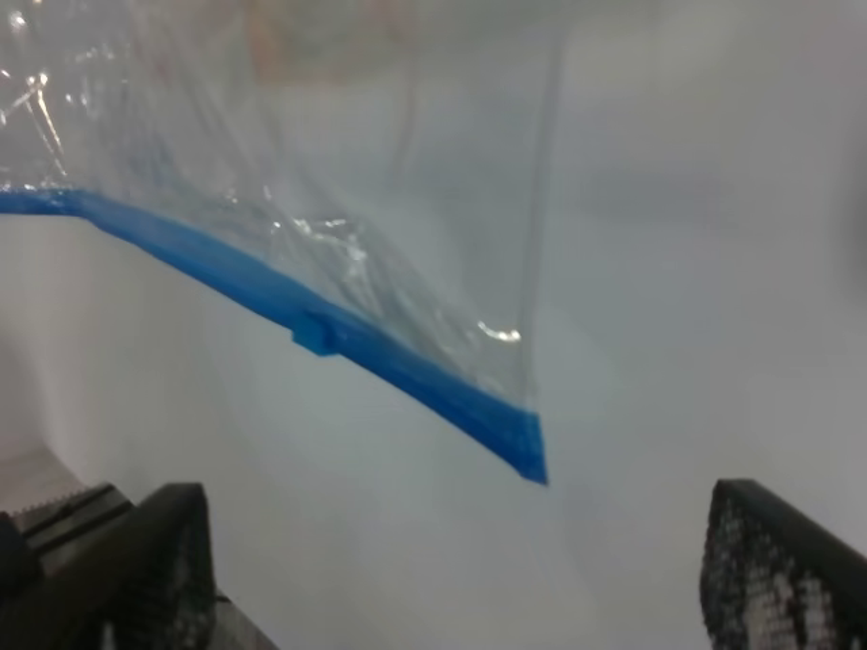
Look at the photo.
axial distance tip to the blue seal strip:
0.109 m
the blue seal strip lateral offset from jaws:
0.009 m right
